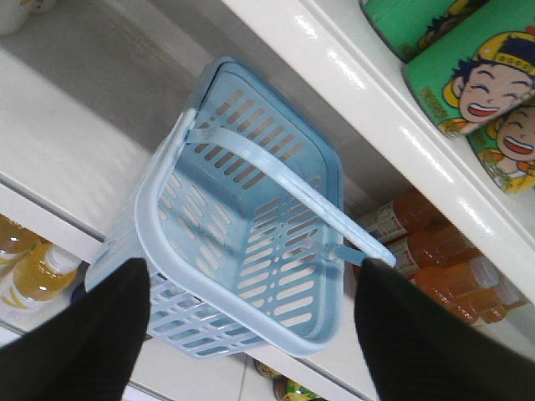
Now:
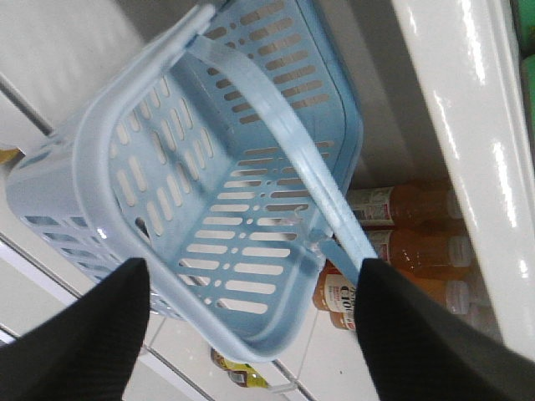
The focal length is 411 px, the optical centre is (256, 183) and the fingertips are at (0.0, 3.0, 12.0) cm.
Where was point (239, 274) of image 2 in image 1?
[282, 300]
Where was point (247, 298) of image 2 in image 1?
[294, 314]
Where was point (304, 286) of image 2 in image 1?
[334, 287]
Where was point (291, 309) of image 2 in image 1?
[330, 307]
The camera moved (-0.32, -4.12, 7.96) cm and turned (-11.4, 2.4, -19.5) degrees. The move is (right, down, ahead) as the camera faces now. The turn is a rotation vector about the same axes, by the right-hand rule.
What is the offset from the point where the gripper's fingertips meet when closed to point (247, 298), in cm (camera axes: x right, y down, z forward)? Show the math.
Same point in image 1: (294, 314)
Lens distortion: small
With the camera's turn undone = (294, 314) rotated by (11.4, -2.4, 19.5) degrees = (245, 232)
Disparity in y = 232 − 298 = -66 px
Pixels from centre = 232 − 183 = 49 px
Depth = (focal length × move down − pixels from centre × move ahead) ÷ disparity = (411 × (-4.12) − 49 × 7.96) ÷ (-66) = (-1693.32 − 390.04) ÷ (-66) = -2083.36 ÷ (-66) = 31.6 cm
Right of the camera = (x − centre x) × depth ÷ focal length = (247 − 256) × 31.6 ÷ 411 = -0.7 cm
Down from the camera = (y − centre y) × depth ÷ focal length = (298 − 183) × 31.6 ÷ 411 = 8.8 cm
From the fingertips = (right, down, depth) − fingertips = (-0.7, 8.8, 31.6) − (0.0, 3.0, 12.0) = (-0.7, 5.8, 19.6) cm
Between the fingers? no
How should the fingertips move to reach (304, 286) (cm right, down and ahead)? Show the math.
Same point in image 1: (334, 287)
Lens distortion: small
With the camera's turn undone = (334, 287) rotated by (11.4, -2.4, 19.5) degrees = (290, 220)
Disparity in y = 220 − 286 = -66 px
Pixels from centre = 220 − 183 = 37 px
Depth = (focal length × move down − pixels from centre × move ahead) ÷ disparity = (411 × (-4.12) − 37 × 7.96) ÷ (-66) = (-1693.32 − 294.52) ÷ (-66) = -1987.84 ÷ (-66) = 30.1 cm
Right of the camera = (x − centre x) × depth ÷ focal length = (304 − 256) × 30.1 ÷ 411 = 3.5 cm
Down from the camera = (y − centre y) × depth ÷ focal length = (286 − 183) × 30.1 ÷ 411 = 7.5 cm
From the fingertips = (right, down, depth) − fingertips = (3.5, 7.5, 30.1) − (0.0, 3.0, 12.0) = (3.5, 4.5, 18.1) cm
Between the fingers? no
